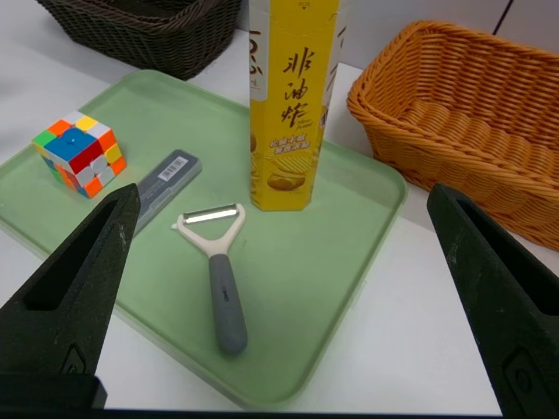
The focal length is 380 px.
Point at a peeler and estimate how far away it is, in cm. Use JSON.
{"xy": [230, 325], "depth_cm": 28.4}
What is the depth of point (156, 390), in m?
0.28
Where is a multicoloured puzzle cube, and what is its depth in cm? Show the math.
Pixel: (77, 147)
Edges: (59, 119), (105, 184)
Size in pixels = √((105 - 59)² + (184 - 119)²) = 80 px
Physical size ≈ 7.7 cm
Distance from the camera = focal length × physical size / size in pixels = 380 × 7.7 / 80 = 36.6 cm
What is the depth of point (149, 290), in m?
0.33
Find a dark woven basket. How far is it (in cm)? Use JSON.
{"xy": [167, 35], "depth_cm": 42.3}
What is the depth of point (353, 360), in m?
0.29
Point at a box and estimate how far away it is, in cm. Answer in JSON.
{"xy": [297, 28], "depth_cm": 21.9}
